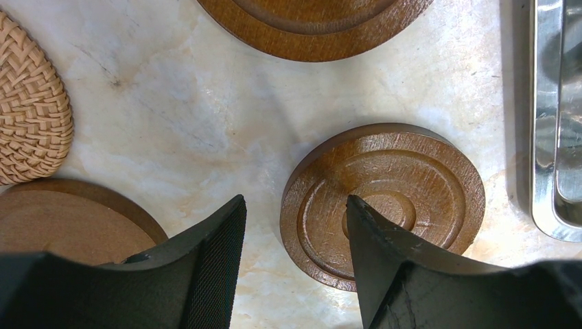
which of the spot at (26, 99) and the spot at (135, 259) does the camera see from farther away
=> the spot at (26, 99)
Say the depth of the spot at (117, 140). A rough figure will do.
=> 15 centimeters
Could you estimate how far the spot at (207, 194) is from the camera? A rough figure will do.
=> 16 centimeters
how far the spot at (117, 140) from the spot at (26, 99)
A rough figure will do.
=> 4 centimeters
